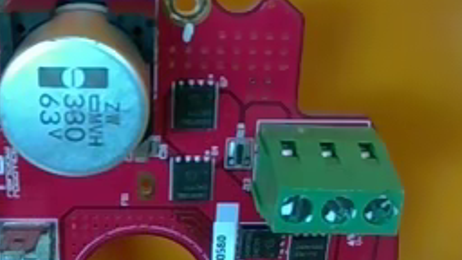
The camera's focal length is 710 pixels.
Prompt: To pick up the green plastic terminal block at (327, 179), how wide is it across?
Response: 0.019 meters

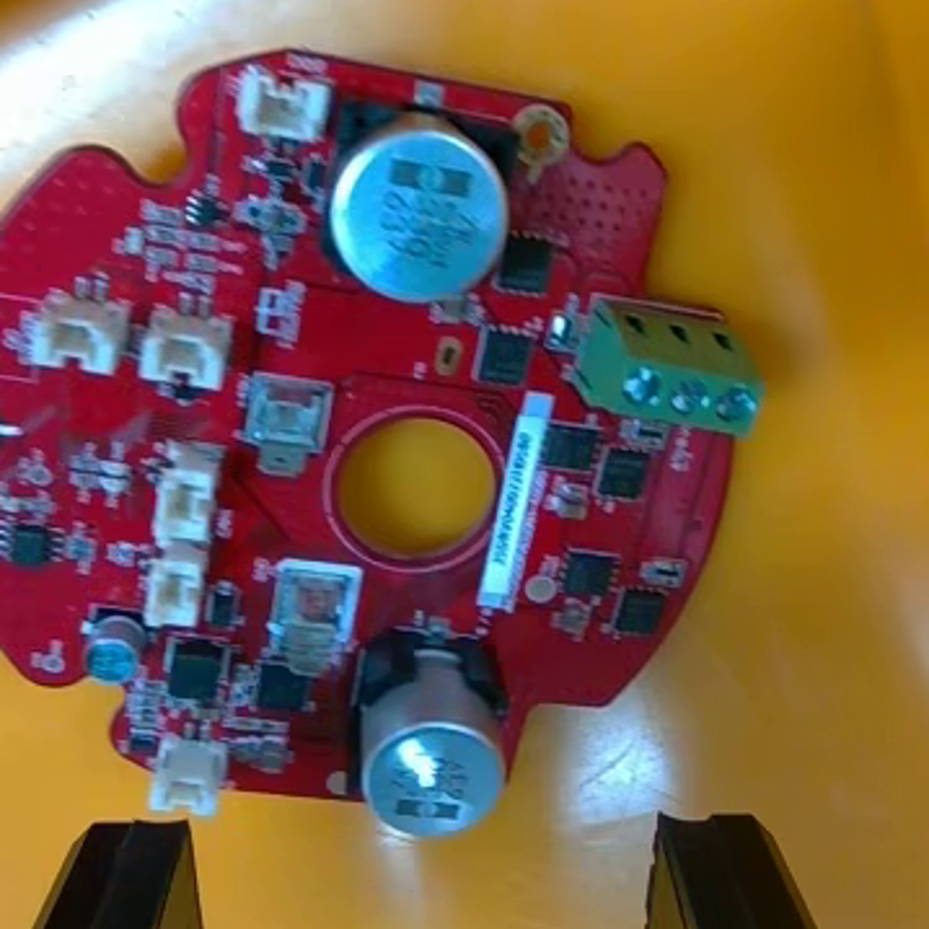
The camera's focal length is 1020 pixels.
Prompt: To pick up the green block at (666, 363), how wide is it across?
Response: 0.019 meters

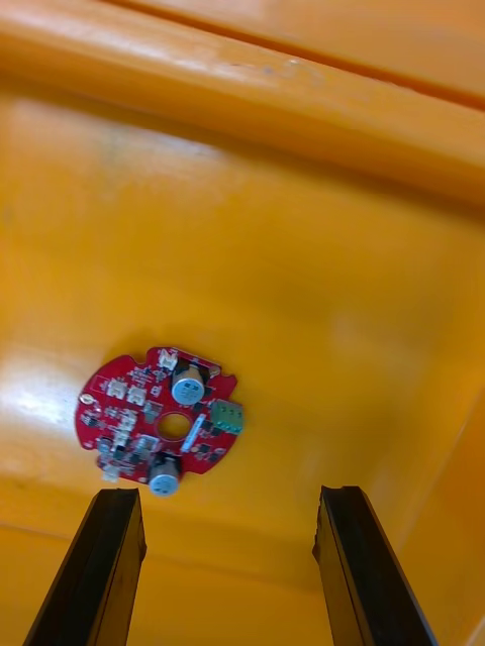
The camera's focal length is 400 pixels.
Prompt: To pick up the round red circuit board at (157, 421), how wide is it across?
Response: 0.091 meters

